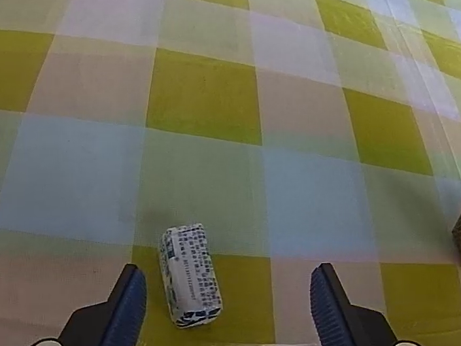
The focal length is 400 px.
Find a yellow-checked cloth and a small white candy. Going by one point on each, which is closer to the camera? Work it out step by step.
Yellow-checked cloth: pixel (29, 10), depth ≈ 20.0 cm
Small white candy: pixel (193, 293), depth ≈ 13.0 cm
Comparison: 13.0 < 20.0
Answer: small white candy
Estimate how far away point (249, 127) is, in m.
0.200
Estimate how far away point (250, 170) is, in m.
0.187
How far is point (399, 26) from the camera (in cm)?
31.2
